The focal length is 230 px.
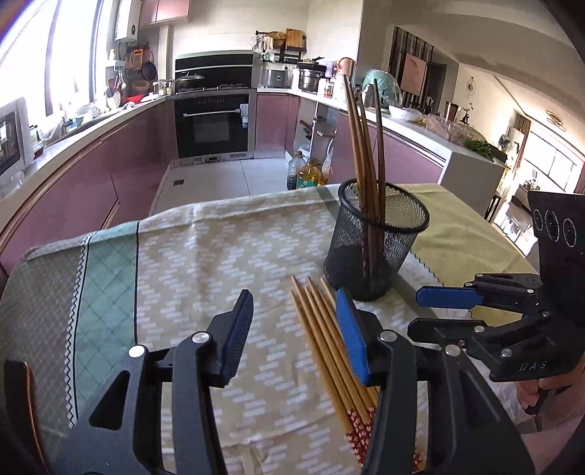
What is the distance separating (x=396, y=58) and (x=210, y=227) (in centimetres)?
392.1

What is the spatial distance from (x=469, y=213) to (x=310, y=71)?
76.33 inches

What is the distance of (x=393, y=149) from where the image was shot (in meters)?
0.863

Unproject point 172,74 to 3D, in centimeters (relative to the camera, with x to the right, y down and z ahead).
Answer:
(-137.8, -184.8, 178.0)

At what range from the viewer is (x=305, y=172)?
1614 mm

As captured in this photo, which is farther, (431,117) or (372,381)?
(431,117)

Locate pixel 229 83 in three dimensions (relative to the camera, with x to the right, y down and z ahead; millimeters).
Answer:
(-721, -1714, 2019)

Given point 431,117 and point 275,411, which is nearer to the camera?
point 275,411

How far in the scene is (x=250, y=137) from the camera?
2.205 meters

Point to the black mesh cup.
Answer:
(377, 241)

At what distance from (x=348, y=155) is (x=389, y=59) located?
2.772 meters

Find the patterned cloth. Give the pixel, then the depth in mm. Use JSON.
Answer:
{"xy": [205, 249], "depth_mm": 247}

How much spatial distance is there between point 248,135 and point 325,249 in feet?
7.397

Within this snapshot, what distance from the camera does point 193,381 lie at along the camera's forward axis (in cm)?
5.3

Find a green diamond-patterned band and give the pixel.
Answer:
(106, 278)

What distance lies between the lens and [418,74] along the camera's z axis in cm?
263.5

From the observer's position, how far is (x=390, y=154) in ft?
2.921

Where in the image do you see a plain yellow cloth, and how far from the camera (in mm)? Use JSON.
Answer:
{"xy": [461, 234], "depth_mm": 336}

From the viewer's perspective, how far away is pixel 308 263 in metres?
0.254

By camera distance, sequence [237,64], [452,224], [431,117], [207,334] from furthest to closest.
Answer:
1. [237,64]
2. [431,117]
3. [452,224]
4. [207,334]

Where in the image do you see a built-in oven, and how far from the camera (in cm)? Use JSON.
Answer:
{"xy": [214, 124], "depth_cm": 198.9}

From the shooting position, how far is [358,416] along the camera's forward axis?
0.418 ft
